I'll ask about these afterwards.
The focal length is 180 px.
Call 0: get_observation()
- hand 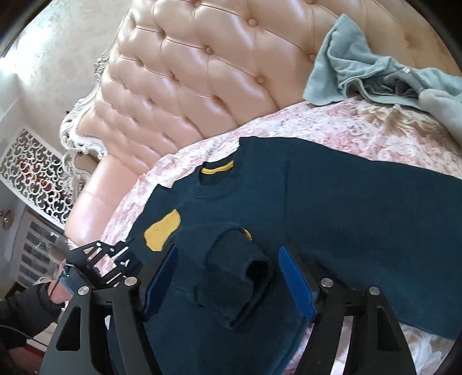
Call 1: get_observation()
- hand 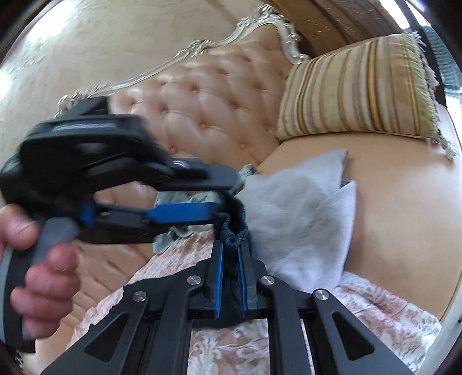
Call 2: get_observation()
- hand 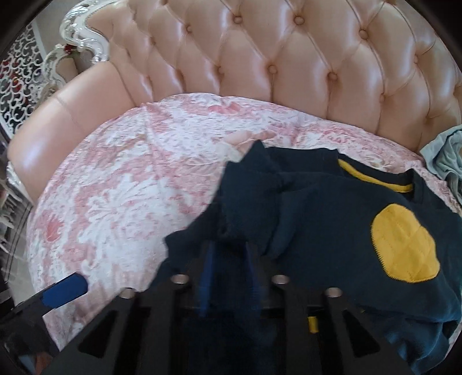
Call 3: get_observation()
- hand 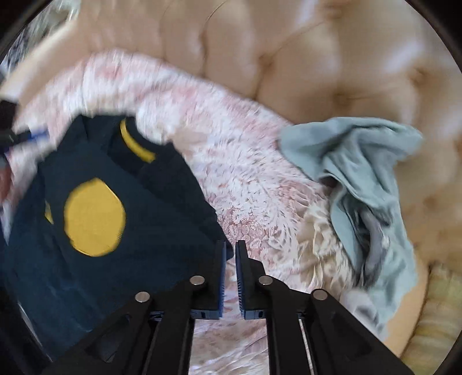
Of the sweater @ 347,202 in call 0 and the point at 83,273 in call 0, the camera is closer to the sweater @ 347,202 in call 0.
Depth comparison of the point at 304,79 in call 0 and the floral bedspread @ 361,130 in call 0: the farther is the point at 304,79 in call 0.
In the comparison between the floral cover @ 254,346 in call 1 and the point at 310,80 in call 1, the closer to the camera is the floral cover @ 254,346 in call 1.
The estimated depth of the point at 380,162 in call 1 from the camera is 205 millimeters.
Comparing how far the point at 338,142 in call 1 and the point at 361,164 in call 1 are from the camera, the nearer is the point at 361,164 in call 1.
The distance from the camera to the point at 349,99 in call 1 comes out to 257 millimeters.
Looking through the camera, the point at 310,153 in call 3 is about 228 millimeters away.
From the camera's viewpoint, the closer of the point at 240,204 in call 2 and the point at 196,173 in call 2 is the point at 240,204 in call 2.
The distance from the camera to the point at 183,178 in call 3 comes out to 177 millimeters.
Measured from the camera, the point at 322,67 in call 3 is 171 millimeters away.
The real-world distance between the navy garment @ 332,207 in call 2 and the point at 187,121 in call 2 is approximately 280 millimeters.
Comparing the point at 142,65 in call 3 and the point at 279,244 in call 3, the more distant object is the point at 142,65 in call 3.
